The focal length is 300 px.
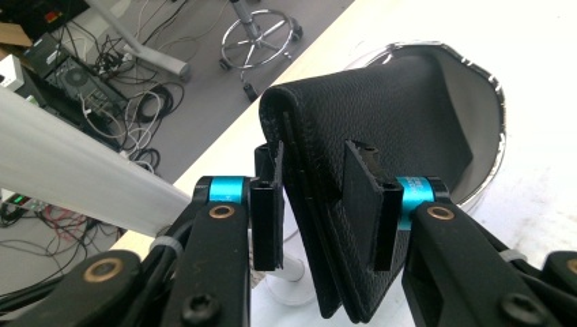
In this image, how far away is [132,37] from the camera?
1.435m

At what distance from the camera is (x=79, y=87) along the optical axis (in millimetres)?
1264

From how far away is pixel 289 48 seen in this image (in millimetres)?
1244

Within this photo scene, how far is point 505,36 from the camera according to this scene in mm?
313

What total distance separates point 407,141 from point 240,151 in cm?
23.9

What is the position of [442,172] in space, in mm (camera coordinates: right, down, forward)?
(99, 6, 189)

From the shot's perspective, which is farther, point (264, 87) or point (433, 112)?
point (264, 87)

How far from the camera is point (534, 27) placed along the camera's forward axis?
30.7 cm

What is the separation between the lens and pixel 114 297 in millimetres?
50

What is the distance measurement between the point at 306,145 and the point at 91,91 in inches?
59.75

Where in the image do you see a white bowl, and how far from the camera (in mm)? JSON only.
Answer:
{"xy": [493, 96], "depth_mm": 200}

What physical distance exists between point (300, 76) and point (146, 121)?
1.175 m

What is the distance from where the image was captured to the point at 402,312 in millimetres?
235

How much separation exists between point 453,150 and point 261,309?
0.208 meters

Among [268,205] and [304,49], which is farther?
[304,49]

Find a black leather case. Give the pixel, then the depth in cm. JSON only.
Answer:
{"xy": [380, 116], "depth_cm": 15.8}

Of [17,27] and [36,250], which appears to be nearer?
[36,250]

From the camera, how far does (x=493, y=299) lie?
4.8cm

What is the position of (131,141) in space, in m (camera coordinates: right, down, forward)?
(-0.714, -0.103, 1.333)
